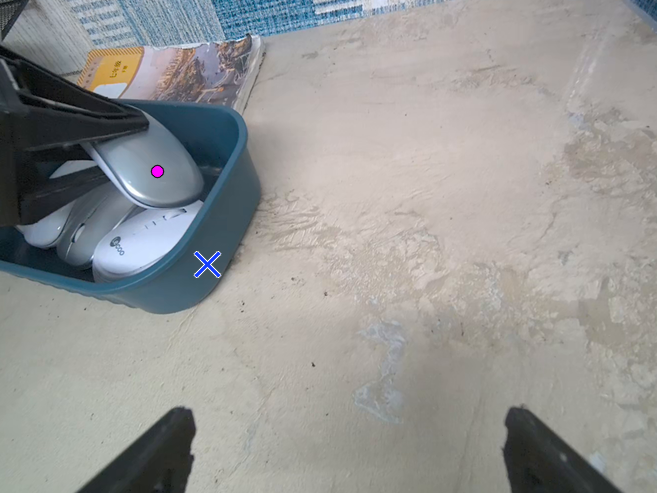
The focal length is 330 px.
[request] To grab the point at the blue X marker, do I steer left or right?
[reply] Left!
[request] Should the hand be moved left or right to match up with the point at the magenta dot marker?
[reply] Looks like left.
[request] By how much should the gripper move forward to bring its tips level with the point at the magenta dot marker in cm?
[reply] 16.7 cm from the fingertips.
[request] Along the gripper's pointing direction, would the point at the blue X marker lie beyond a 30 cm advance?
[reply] no
